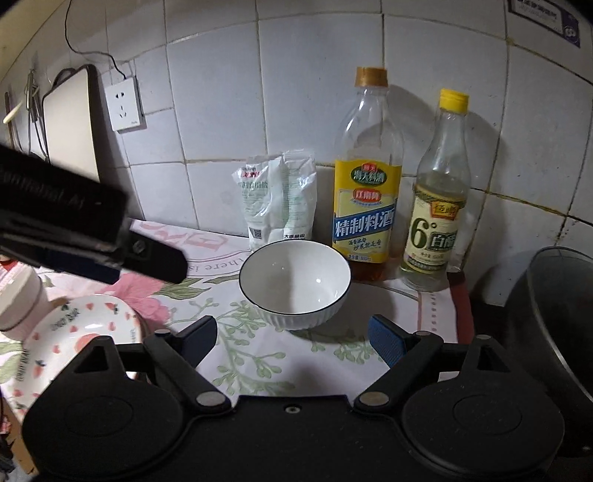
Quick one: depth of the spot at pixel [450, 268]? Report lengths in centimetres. Close to 35.7 cm.
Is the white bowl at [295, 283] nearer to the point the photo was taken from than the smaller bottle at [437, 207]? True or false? false
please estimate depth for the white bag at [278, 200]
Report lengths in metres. I'd say 0.359 m.
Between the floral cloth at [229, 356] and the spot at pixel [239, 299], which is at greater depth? It would be the spot at pixel [239, 299].
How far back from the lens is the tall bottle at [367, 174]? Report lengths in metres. Estimated at 0.274 m.
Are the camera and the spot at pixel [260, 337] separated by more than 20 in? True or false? false
